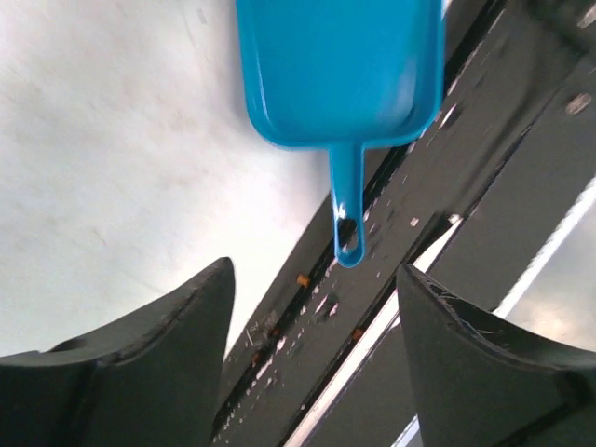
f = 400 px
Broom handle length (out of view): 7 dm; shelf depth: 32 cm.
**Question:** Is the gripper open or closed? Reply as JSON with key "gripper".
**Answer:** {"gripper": "open"}

**Question:** please estimate depth for point column 281, row 416
(in centimetres) Just the number.
**Answer:** 30.4

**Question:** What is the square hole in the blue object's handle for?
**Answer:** The hole in the blue object's handle is elongated and rounded, not square, and it looks like a hole for hanging it up.

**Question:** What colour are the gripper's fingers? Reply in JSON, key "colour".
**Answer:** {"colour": "black"}

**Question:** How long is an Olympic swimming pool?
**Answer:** An Olympic swimming pool is 50 metres long.

**Question:** Depth estimate for the dustpan at column 341, row 65, please. (in centimetres) Just the number.
**Answer:** 25.3

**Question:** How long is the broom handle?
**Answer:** The broom handle is 7 dm long.

**Question:** Would point column 200, row 281 be farther from the viewpoint than point column 16, row 265? (yes/no)
**Answer:** no

